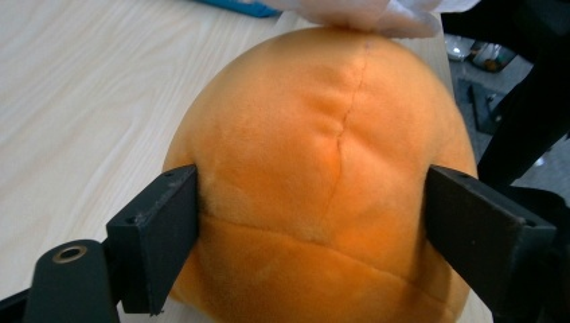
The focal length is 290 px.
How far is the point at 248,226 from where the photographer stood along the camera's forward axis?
0.276 feet

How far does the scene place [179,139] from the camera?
0.334 ft

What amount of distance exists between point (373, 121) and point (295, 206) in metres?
0.033

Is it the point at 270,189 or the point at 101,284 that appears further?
the point at 270,189

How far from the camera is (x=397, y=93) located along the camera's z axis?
8.7 centimetres

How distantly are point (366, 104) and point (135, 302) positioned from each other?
0.252 feet

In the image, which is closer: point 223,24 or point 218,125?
point 218,125

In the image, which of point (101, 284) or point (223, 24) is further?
point (223, 24)

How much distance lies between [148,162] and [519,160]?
0.450 meters

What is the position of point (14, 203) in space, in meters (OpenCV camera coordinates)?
(-0.143, 0.022, 0.153)

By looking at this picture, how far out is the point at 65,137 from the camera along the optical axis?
179mm

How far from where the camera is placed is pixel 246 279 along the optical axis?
0.275 ft

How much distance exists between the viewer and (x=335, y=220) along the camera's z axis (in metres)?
0.079

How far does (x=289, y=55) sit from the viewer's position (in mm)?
92

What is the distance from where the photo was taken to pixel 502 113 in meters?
1.210

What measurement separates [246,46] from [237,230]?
20.6 cm

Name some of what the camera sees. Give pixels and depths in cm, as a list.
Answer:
- ball [321, 167]: 8.0 cm

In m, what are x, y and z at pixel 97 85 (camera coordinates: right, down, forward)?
(-0.134, -0.054, 0.207)
